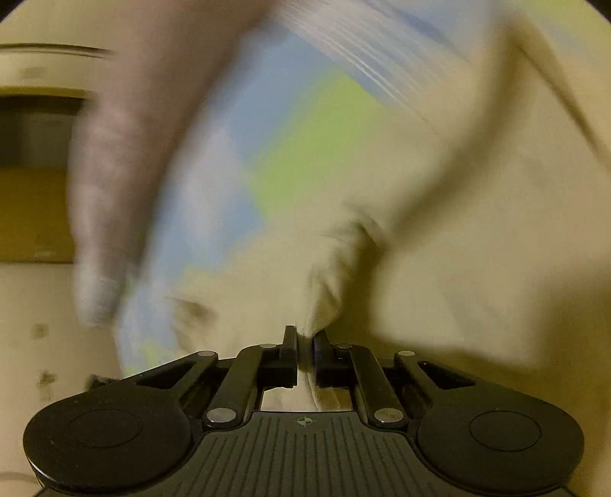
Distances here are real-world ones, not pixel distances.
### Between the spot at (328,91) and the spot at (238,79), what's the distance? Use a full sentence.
Going straight from the spot at (328,91) to the spot at (238,79) covers 16.1 centimetres.

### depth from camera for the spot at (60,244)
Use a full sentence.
The spot at (60,244) appears at a camera distance of 141.9 centimetres.

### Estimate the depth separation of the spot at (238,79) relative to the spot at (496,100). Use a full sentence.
The depth of the spot at (238,79) minus the depth of the spot at (496,100) comes out to 19.1 centimetres.

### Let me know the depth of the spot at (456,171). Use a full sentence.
Along the camera's viewing axis, the spot at (456,171) is 12.5 centimetres out.

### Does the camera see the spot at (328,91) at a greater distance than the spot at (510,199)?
yes

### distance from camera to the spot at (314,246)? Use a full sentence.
Relative to the camera, the spot at (314,246) sits at a depth of 21.6 centimetres.

